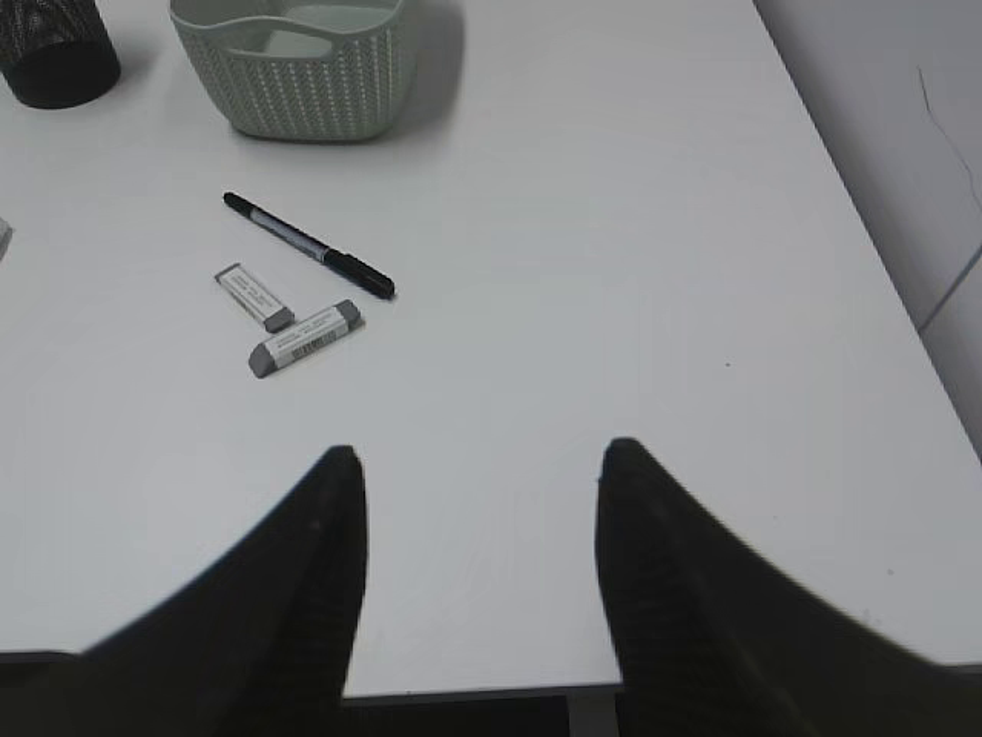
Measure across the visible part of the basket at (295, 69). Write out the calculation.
Physical size ≈ 13.7 cm
Edges: (197, 70), (413, 70)
Size in the image = 413 - 197 = 216 px
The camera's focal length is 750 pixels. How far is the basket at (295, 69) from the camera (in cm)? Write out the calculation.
Depth = focal length × physical size / size in the image = 750 × 13.7 / 216 = 47.6 cm
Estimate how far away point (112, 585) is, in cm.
34.0
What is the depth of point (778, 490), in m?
0.370
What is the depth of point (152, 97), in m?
0.557
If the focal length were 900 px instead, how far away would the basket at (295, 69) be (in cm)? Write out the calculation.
Depth = focal length × physical size / size in the image = 900 × 13.7 / 216 = 57.1 cm
